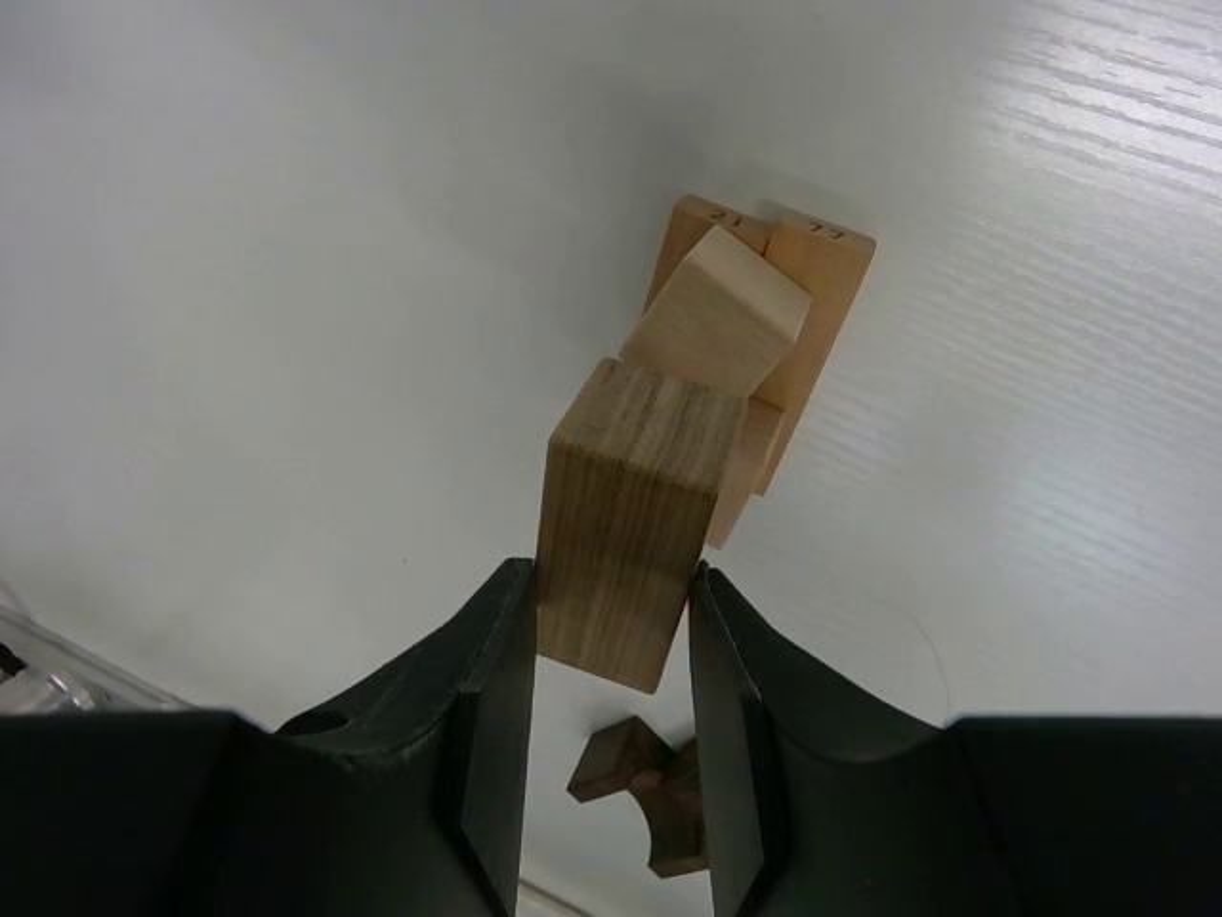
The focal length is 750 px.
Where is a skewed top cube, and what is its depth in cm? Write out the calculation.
Position in the image: (711, 306)
Endpoints: (664, 286), (772, 367)
Size in pixels = sqrt((772 - 664)^2 + (367 - 286)^2) = 135 px
Physical size ≈ 2.9 cm
Depth = focal length * physical size / size in pixels = 750 * 2.9 / 135 = 16.1 cm
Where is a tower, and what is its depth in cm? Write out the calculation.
Position in the image: (806, 314)
Endpoints: (553, 657), (793, 212)
Size in pixels = sqrt((793 - 553)^2 + (657 - 212)^2) = 506 px
Physical size ≈ 11.8 cm
Depth = focal length * physical size / size in pixels = 750 * 11.8 / 506 = 17.5 cm
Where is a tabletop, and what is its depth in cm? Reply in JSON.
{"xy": [285, 285], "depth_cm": 25.4}
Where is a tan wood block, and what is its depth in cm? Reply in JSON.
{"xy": [619, 511], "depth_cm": 12.9}
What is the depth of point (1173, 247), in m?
0.164
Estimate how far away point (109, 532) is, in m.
0.374
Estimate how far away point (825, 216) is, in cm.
18.5
